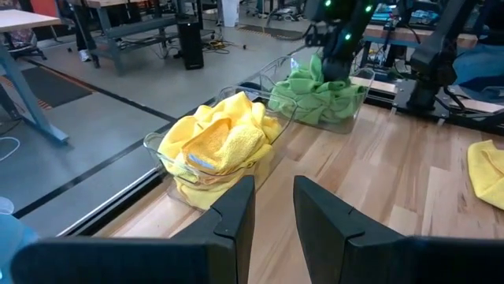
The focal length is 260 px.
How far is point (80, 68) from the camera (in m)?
3.536
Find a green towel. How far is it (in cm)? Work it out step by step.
Location: (329, 101)
Edge pixels: (288, 78), (346, 117)
Apparent size = sqrt((346 - 288)**2 + (117 - 78)**2) = 70 px
Actual size ~ 16.5 cm
Distance from the camera = focal length * actual size / apparent size = 260 * 16.5 / 70 = 61.3 cm
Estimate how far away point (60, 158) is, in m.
1.923
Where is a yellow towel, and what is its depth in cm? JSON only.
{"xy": [485, 157], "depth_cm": 49.9}
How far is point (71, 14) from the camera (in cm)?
350.7
